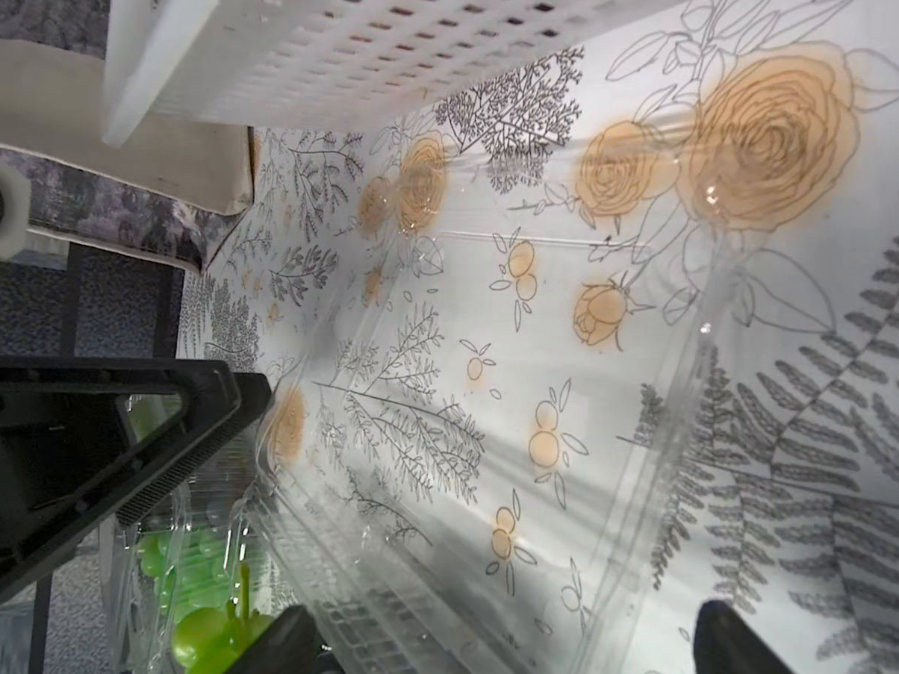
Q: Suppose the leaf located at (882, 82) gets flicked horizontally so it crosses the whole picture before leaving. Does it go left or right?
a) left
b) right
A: a)
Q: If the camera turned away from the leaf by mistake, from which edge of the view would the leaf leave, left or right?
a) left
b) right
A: b)
